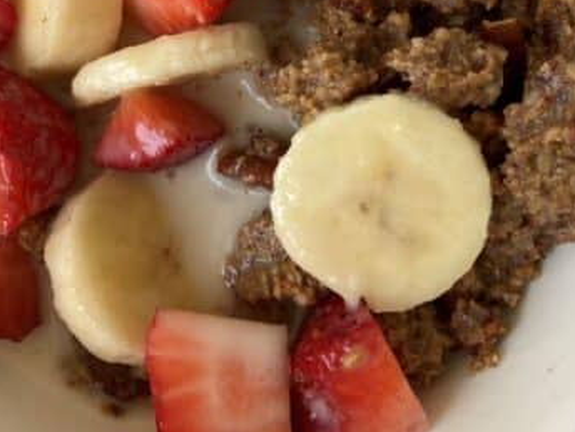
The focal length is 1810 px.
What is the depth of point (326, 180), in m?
0.25
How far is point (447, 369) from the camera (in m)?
0.26
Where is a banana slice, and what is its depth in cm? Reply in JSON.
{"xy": [383, 201], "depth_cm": 25.0}
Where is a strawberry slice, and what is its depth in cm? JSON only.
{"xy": [0, 141], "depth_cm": 25.3}
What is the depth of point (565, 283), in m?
0.25
